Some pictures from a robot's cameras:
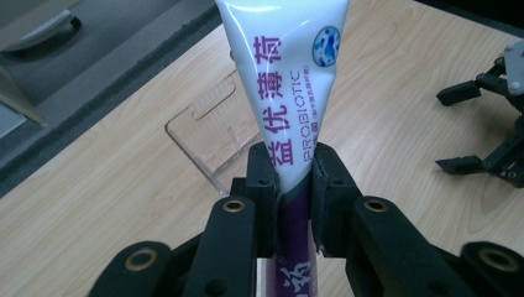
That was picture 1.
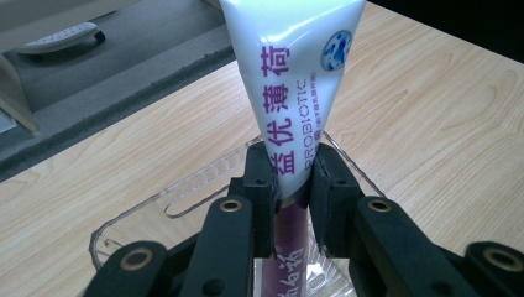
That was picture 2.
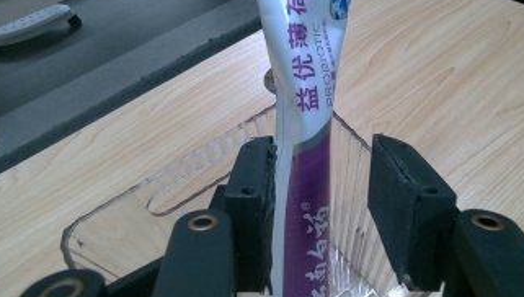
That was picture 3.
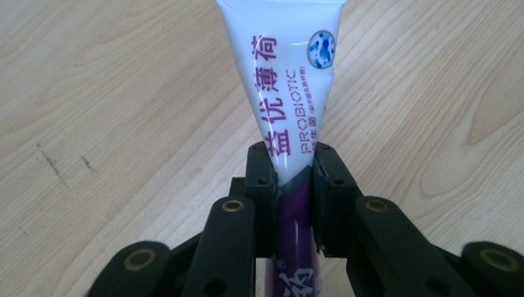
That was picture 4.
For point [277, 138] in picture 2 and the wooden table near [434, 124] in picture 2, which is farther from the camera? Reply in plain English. Probably the wooden table near [434, 124] in picture 2.
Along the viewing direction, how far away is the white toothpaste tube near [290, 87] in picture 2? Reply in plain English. The camera is 0.077 metres from the white toothpaste tube near [290, 87] in picture 2.
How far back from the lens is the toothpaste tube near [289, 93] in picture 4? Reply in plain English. Its depth is about 0.081 metres.
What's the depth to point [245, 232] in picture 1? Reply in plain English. I'd say 0.062 metres.
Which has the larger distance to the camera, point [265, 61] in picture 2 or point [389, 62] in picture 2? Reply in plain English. Point [389, 62] in picture 2 is further away.
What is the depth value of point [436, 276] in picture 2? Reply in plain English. Roughly 0.049 metres from the viewpoint.
